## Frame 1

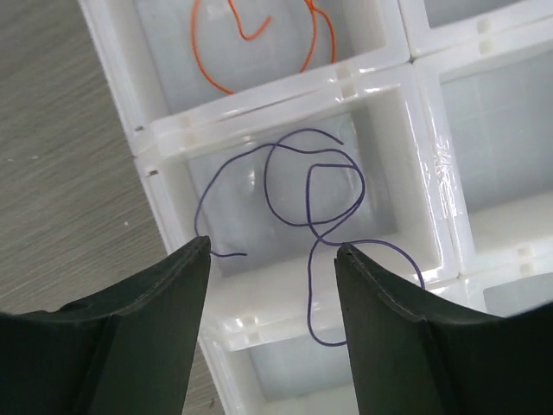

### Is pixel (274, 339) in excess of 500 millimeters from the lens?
No

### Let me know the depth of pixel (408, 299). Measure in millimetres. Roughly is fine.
83

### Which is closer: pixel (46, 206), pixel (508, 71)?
pixel (508, 71)

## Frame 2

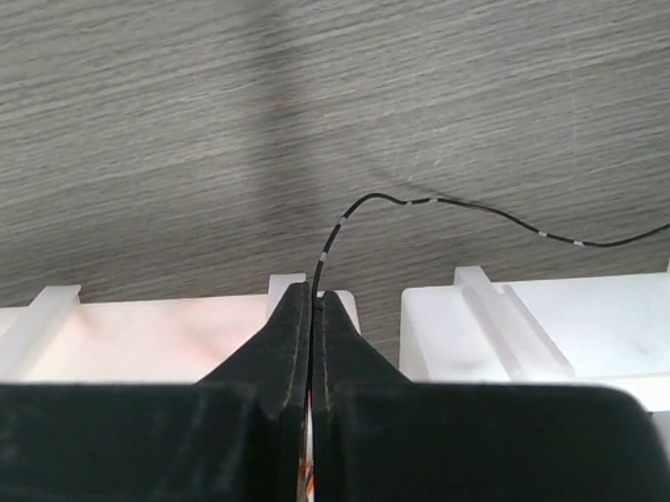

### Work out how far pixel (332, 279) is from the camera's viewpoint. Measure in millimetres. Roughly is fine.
211

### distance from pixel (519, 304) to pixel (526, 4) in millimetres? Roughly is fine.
102

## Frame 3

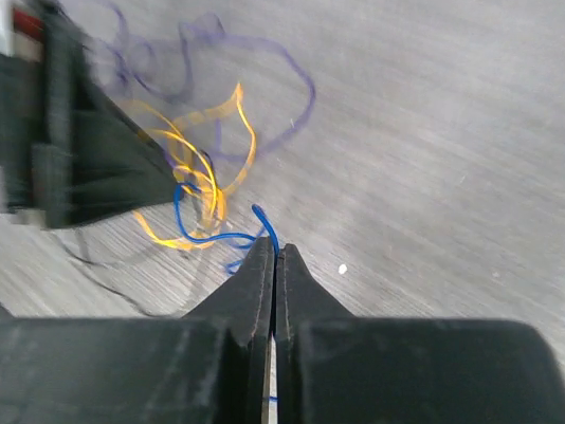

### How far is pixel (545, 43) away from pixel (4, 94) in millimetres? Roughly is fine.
261

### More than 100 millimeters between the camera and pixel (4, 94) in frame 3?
Yes

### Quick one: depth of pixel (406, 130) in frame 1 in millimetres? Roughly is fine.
178

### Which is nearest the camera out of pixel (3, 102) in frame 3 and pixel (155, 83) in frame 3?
pixel (3, 102) in frame 3

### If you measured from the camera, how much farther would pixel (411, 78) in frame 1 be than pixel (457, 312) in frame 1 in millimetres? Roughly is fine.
100

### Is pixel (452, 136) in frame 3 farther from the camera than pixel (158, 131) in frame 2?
Yes

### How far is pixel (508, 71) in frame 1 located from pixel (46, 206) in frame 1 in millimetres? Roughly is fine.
371

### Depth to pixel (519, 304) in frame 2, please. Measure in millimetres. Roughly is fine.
183

